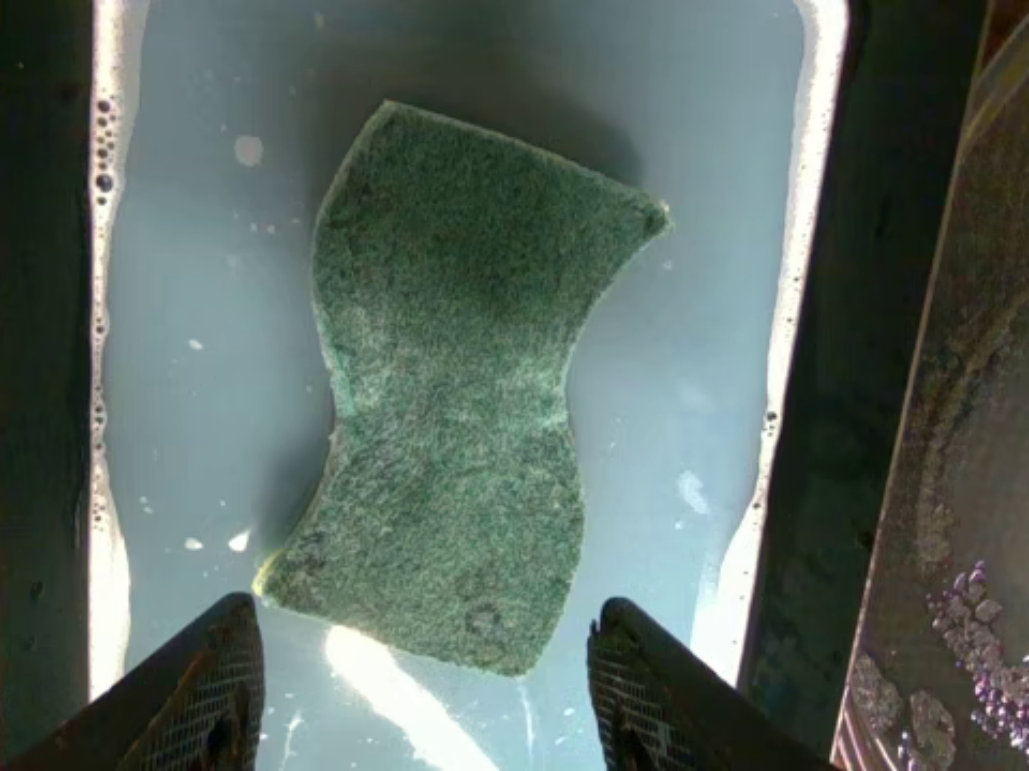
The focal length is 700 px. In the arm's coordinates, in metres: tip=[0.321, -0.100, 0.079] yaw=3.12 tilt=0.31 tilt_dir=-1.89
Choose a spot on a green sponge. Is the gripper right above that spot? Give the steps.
Green sponge: pixel (453, 407)
Where the gripper would land: (399, 497)
Error right in the image ~ 0.012 m
Error up in the image ~ 0.019 m
Image right, in the arm's axes = (cos(yaw), sin(yaw)) = (cos(3.12), sin(3.12)) = (-1.000, 0.022)
Image up, in the arm's axes = (-sin(yaw), cos(yaw)) = (-0.022, -1.000)
Move = error right * image right + error up * image up = 0.012 * (-1.000, 0.022) + 0.019 * (-0.022, -1.000) = (-0.012, -0.019) m
New position = tip + move = (0.321, -0.100) + (-0.012, -0.019) = (0.309, -0.119) m
Distance to move = sqrt((-0.012)**2 + (-0.019)**2) = 0.022 m
Lined up (within 0.02 m)? 0.022 >= 0.02, so no
